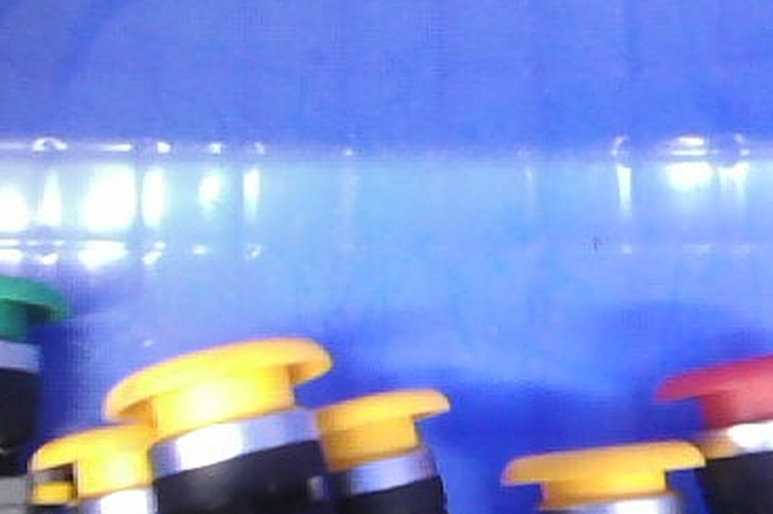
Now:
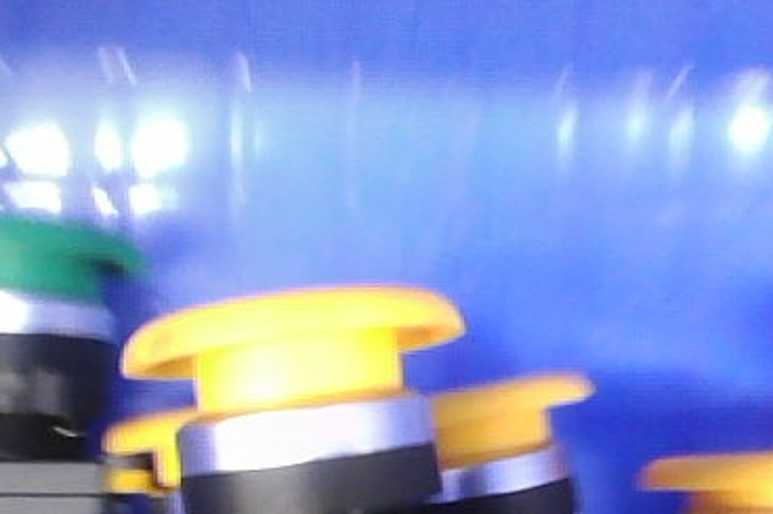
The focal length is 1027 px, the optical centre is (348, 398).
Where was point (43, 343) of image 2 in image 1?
out of view
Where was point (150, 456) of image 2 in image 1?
[70, 469]
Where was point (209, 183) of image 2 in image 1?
[126, 244]
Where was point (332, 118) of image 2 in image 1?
[232, 186]
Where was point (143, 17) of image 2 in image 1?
[67, 107]
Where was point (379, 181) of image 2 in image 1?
[274, 237]
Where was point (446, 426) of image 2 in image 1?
[329, 433]
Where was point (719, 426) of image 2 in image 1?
[575, 436]
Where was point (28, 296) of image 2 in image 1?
out of view
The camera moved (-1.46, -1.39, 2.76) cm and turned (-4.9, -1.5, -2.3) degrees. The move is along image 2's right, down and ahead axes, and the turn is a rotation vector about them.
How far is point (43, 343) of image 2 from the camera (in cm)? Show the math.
Same point in image 1: out of view, so can't triangulate
Depth ≈ 16.0 cm
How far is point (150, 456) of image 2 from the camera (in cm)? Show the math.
Same point in image 1: (70, 469)
Lens distortion: small
Corrected for the turn = (70, 469) rotated by (4.9, 1.5, 2.3) degrees = (98, 370)
Shift in y = 370 − 456 = -86 px
Pixels from centre = 370 − 398 = -28 px
Depth = (focal length × move down − pixels from centre × move ahead) ÷ shift = (1027 × (-1.39) − (-28) × 2.76) ÷ (-86) = (-1427.53 − (-77.28)) ÷ (-86) = -1350.25 ÷ (-86) = 15.7 cm
